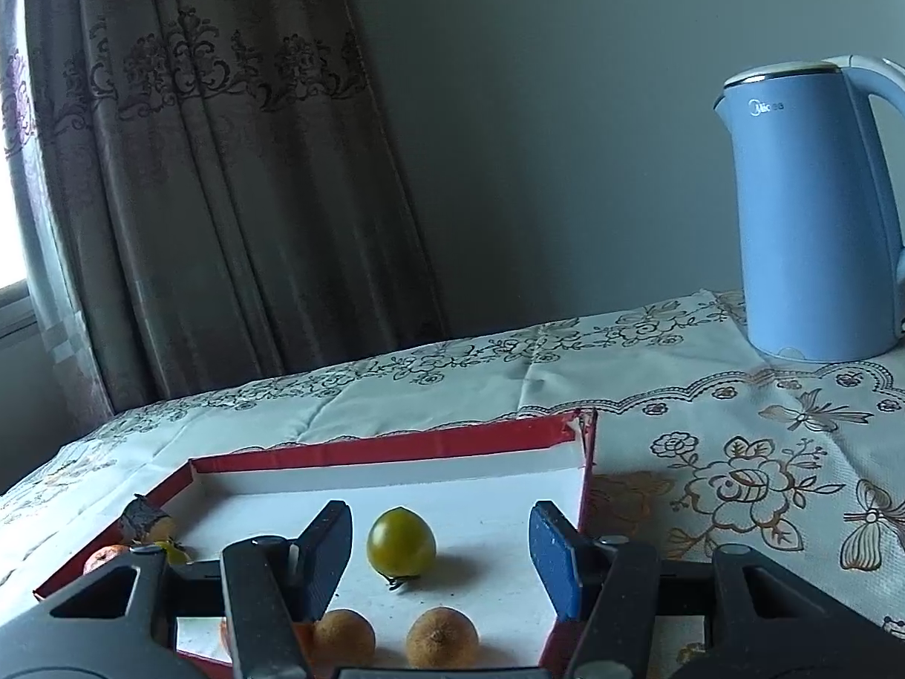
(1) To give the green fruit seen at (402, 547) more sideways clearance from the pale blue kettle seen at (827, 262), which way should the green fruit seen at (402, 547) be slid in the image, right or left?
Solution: Left
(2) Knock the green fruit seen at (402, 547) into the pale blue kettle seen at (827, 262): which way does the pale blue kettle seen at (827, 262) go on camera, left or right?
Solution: Right
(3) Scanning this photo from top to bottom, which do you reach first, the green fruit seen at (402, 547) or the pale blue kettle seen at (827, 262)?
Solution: The pale blue kettle
